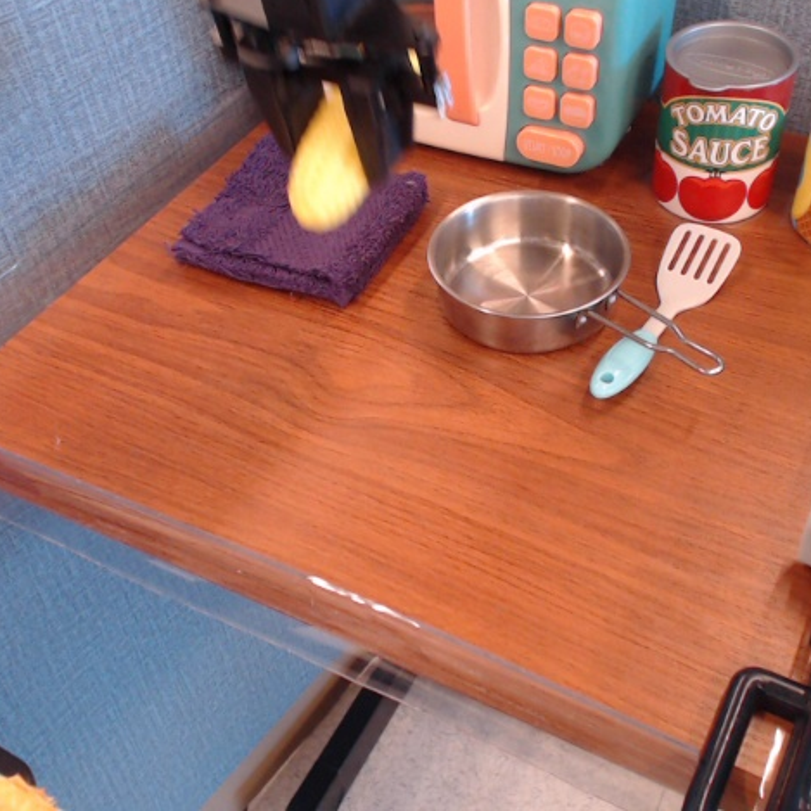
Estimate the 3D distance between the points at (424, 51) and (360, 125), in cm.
4.4
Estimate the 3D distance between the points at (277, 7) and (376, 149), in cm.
6.1
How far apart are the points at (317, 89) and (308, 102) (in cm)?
0.7
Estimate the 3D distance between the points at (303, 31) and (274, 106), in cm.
4.3
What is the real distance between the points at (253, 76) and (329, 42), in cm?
4.5
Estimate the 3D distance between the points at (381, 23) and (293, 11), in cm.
3.1
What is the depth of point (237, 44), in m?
0.407
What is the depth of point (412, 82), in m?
0.382
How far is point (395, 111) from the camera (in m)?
0.393
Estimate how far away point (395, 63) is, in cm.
38.2
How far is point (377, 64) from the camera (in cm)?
37.8
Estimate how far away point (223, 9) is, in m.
0.391
